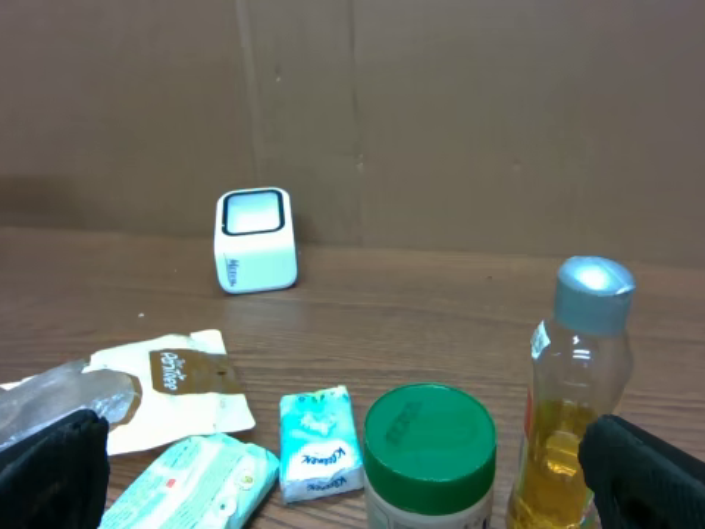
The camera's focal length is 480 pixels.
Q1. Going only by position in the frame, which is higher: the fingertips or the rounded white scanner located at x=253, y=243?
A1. The rounded white scanner located at x=253, y=243.

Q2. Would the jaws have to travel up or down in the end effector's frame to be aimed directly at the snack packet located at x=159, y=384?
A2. Down.

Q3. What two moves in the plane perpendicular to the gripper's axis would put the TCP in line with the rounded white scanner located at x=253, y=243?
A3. Left 0.119 meters; down 0.127 meters.

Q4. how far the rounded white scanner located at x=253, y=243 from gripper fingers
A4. 0.449 meters.

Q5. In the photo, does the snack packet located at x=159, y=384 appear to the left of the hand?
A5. Yes.

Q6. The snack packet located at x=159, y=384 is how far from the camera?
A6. 0.349 meters.

